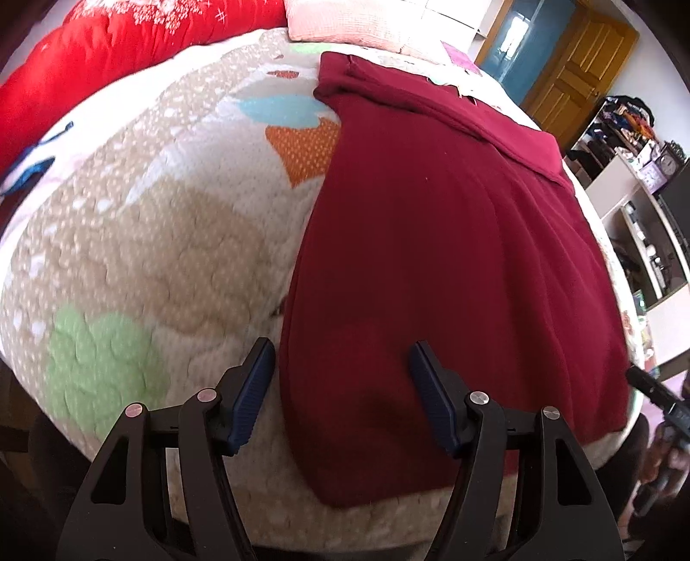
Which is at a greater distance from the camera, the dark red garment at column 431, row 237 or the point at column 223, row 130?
point at column 223, row 130
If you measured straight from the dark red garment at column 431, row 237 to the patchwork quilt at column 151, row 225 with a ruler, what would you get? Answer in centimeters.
16.9
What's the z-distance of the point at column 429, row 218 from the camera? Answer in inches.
6.2
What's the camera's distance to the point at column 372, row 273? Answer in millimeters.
131
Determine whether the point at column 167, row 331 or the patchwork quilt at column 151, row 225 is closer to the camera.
point at column 167, row 331
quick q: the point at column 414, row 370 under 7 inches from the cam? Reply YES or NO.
YES
